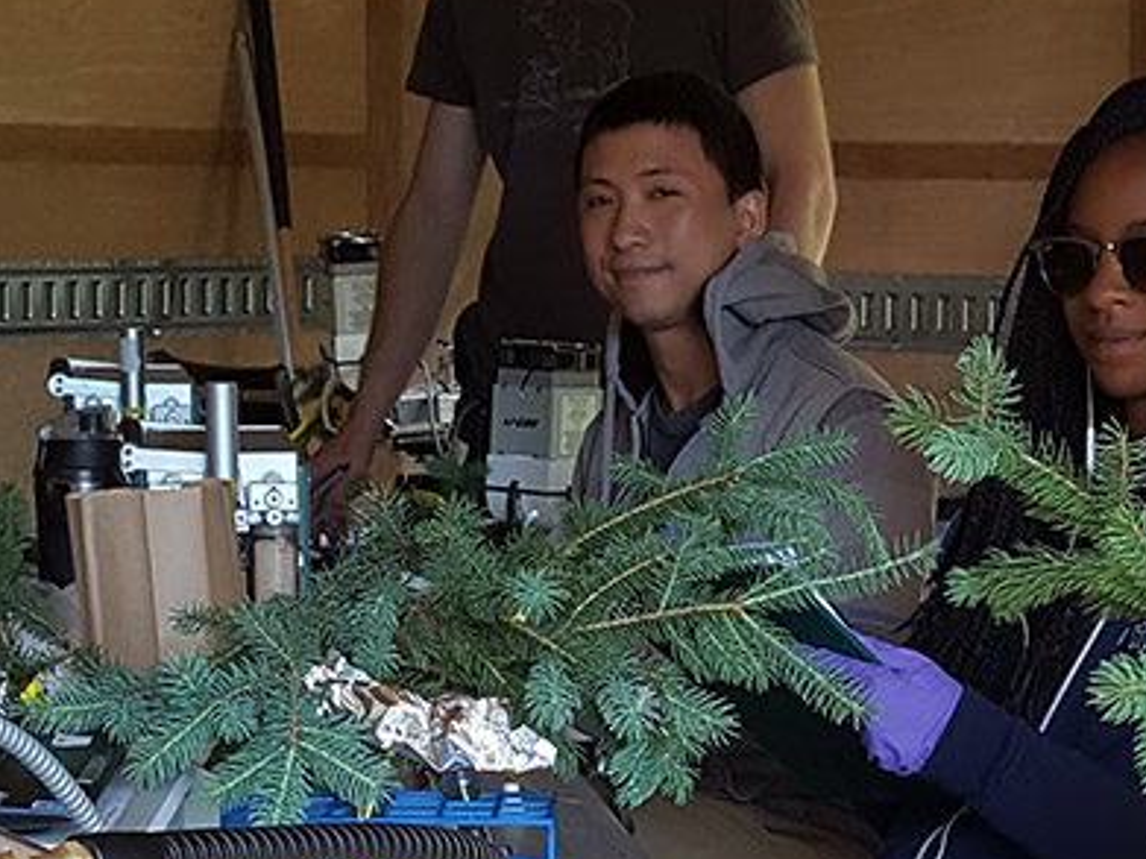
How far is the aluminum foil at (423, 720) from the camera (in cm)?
200.2
